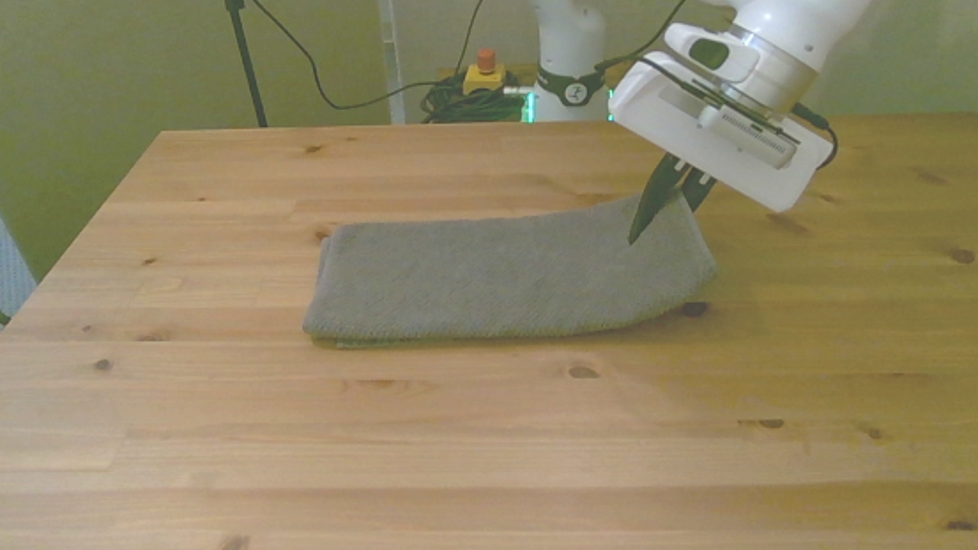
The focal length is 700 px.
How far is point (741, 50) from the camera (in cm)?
58.9
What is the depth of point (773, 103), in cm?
59.6
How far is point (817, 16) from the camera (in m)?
0.57
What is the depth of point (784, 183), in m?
0.64
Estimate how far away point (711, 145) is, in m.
0.64
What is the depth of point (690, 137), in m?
0.63
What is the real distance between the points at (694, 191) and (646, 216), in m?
0.05
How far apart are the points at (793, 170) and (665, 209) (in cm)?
11.8
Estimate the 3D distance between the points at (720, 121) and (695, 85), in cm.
4.4
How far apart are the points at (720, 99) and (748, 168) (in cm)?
7.4
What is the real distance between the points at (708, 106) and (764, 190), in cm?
9.7
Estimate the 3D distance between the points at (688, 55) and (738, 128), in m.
0.09
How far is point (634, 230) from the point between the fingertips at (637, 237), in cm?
1.3
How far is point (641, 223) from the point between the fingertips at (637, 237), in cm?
2.3
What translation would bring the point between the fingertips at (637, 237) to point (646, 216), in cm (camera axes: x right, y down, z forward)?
0.4, -2.2, -2.0
